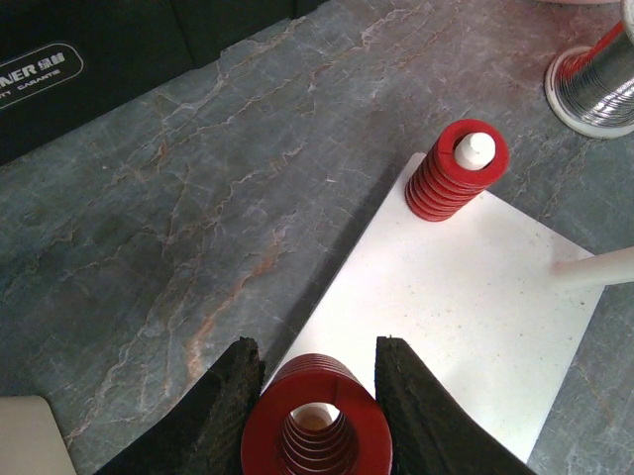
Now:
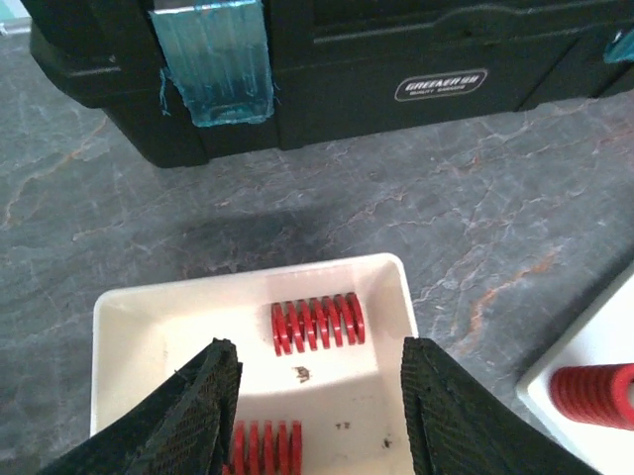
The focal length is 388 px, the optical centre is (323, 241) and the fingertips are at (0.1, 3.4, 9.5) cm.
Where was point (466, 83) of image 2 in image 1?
[54, 66]
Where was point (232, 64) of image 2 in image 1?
out of view
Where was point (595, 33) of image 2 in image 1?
out of view
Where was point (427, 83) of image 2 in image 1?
out of view
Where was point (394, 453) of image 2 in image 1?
out of view
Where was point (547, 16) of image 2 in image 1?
out of view
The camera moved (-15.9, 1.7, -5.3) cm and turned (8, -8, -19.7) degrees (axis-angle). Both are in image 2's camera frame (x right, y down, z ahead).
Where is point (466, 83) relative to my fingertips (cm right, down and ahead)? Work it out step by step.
Match in image 1: (54, 66)
Lens distortion: small
With the camera's turn undone = (54, 66) rotated by (-8, 8, 19.7) degrees = (194, 76)
Shift in x = 194 - 466 = -272 px
Pixels from centre = 194 - 323 = -129 px
Depth = (focal length * move right - pixels from centre * move ahead) / shift = (388 * (-15.9) - (-129) * (-5.3)) / (-272) = (-6169.2 - 683.7) / (-272) = -6852.9 / (-272) = 25.2 cm
Right of the camera: about 9.4 cm
Down from the camera: about -10.4 cm
Offset = (right, down, depth) - fingertips = (9.4, -10.4, 25.2) - (0.1, 3.4, 9.5) = (9.3, -13.8, 15.7) cm
Between the fingers? no
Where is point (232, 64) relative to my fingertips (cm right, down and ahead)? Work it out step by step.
Match in image 1: out of view, so can't triangulate
Depth by eye: about 18.7 cm
Right of the camera = (x - centre x) * depth / focal length = (232 - 323) * 18.7 / 388 = -4.4 cm
Down from the camera = (y - centre y) * depth / focal length = (64 - 241) * 18.7 / 388 = -8.5 cm
Offset = (right, down, depth) - fingertips = (-4.4, -8.5, 18.7) - (0.1, 3.4, 9.5) = (-4.5, -11.9, 9.2) cm
Between the fingers? no
